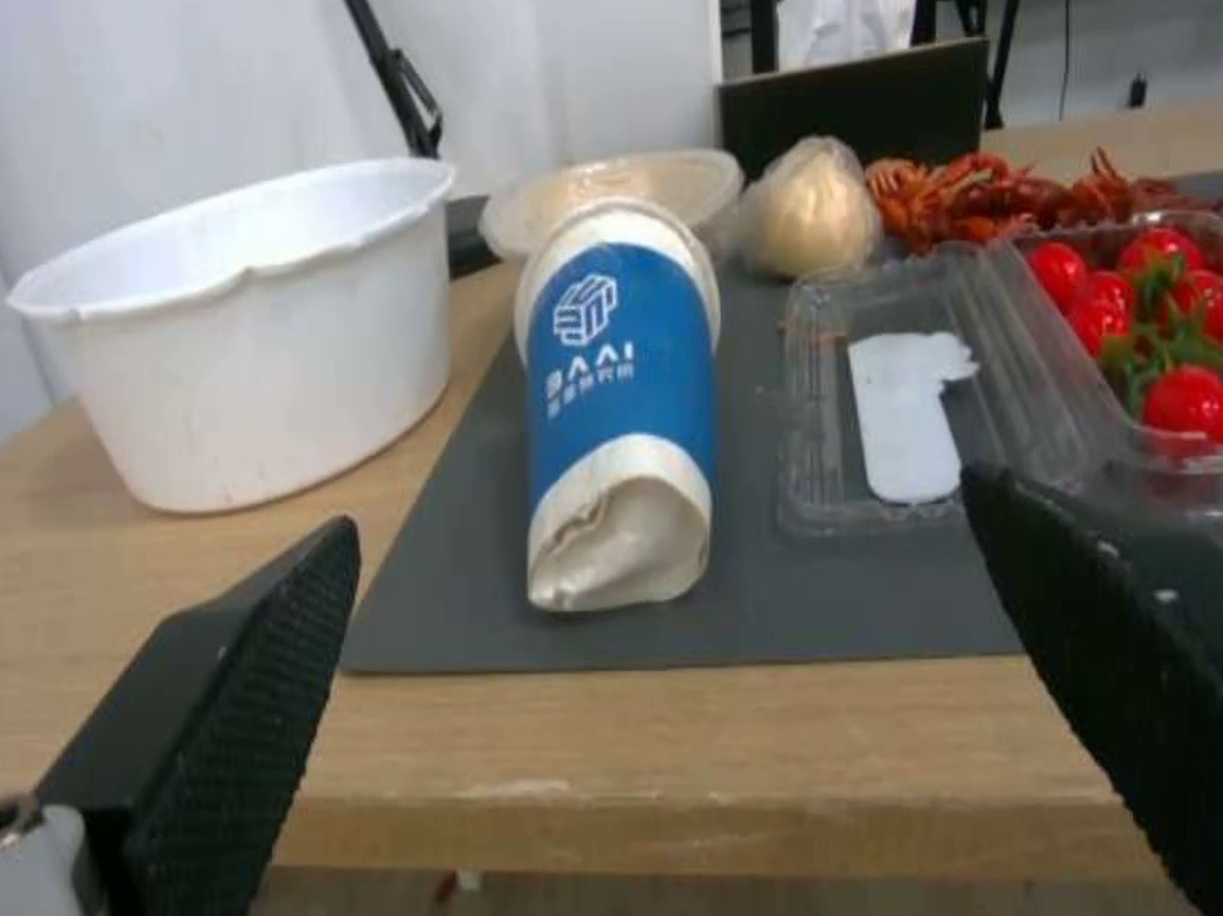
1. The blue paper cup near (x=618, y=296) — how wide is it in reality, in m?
0.07 metres
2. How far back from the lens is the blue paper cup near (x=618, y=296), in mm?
280 millimetres
